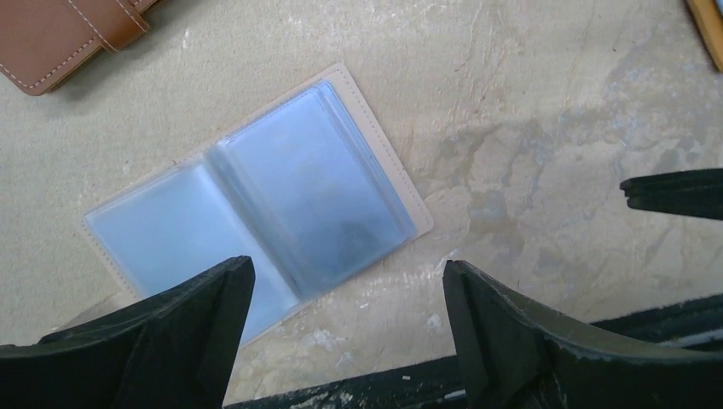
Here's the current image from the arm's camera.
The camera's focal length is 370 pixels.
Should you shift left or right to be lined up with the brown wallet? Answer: I'm going with left.
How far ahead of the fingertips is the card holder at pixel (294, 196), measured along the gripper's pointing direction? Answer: 5.4 cm along the approach axis.
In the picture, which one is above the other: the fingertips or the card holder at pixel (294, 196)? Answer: In the picture, the card holder at pixel (294, 196) is above the fingertips.
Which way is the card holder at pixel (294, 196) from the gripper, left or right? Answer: That's left.
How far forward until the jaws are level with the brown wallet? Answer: Around 8.3 cm forward.
